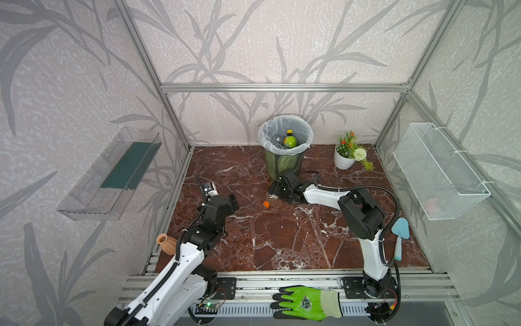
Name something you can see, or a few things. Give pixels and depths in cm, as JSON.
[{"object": "green and black work glove", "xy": [301, 302], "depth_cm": 70.8}, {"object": "white pot with flowers", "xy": [348, 150], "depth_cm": 102.9}]
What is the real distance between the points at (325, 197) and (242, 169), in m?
0.602
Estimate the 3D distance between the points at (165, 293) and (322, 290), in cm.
54.1
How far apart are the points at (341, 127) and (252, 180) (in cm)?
60.6
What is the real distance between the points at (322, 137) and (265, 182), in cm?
46.5
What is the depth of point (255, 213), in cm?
95.0
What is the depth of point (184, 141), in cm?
122.1
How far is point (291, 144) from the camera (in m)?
1.002
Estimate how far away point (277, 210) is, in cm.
95.9
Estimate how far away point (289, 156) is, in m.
0.884
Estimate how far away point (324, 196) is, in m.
0.634
